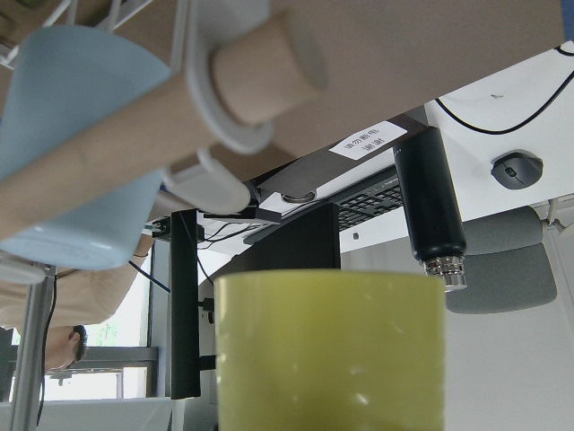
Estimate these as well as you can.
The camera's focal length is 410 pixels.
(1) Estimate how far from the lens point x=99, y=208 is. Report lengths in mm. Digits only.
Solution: 157
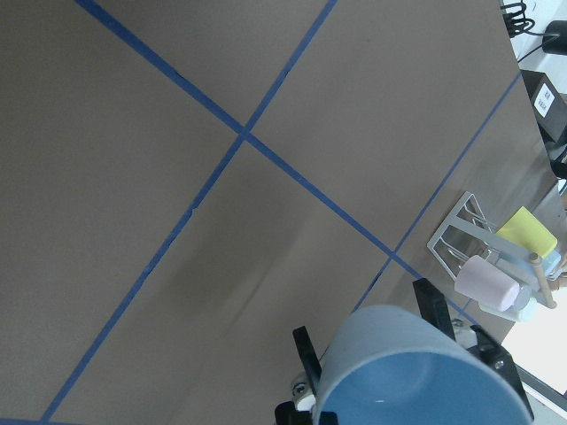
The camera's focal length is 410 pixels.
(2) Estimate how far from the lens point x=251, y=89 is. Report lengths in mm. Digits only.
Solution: 442
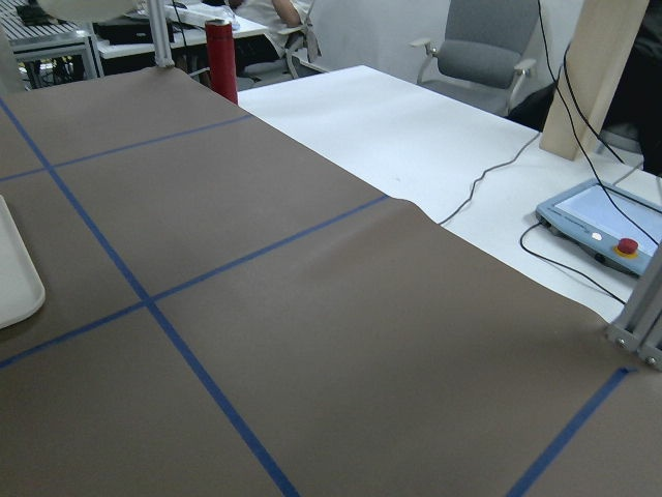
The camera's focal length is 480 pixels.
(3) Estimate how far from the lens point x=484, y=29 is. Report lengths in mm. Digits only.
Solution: 2362
